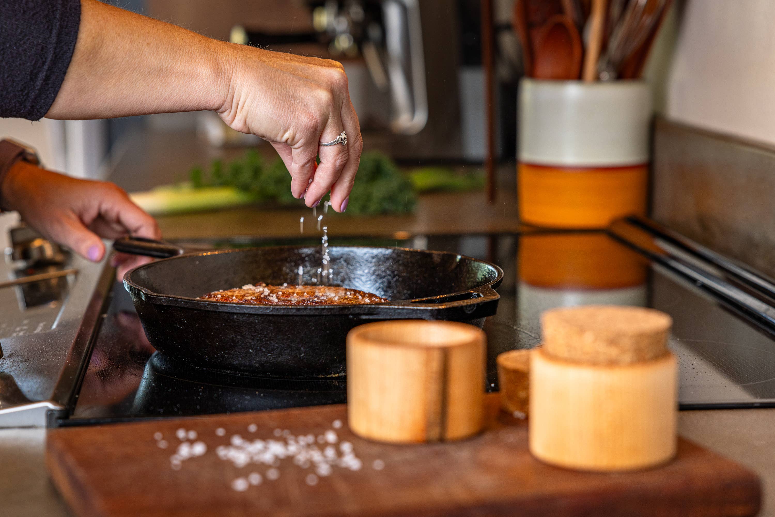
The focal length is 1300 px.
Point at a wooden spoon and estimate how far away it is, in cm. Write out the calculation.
Location: (558, 49)
Edge pixels: (554, 78), (563, 15)
Size in the image = √((563 - 554)² + (78 - 15)²) = 64 px
Actual size ≈ 7.2 cm
Depth = focal length × actual size / size in the image = 1300 × 7.2 / 64 = 146.2 cm
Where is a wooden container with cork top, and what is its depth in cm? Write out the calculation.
Location: (604, 389)
Edge pixels: (599, 470), (608, 305)
Size in the image = √((608 - 599)² + (470 - 305)²) = 165 px
Actual size ≈ 8.9 cm
Depth = focal length × actual size / size in the image = 1300 × 8.9 / 165 = 70.1 cm
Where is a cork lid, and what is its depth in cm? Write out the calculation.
Location: (606, 333)
Edge pixels: (542, 332), (666, 335)
Size in the image = √((666 - 542)² + (335 - 332)²) = 124 px
Actual size ≈ 6.7 cm
Depth = focal length × actual size / size in the image = 1300 × 6.7 / 124 = 70.2 cm
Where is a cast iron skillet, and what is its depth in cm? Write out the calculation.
Location: (296, 325)
Edge pixels: (138, 310), (497, 285)
Size in the image = √((497 - 138)² + (310 - 285)²) = 360 px
Actual size ≈ 24.7 cm
Depth = focal length × actual size / size in the image = 1300 × 24.7 / 360 = 89.2 cm
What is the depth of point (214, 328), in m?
0.866
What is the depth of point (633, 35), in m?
1.420
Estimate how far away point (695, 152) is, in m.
1.377
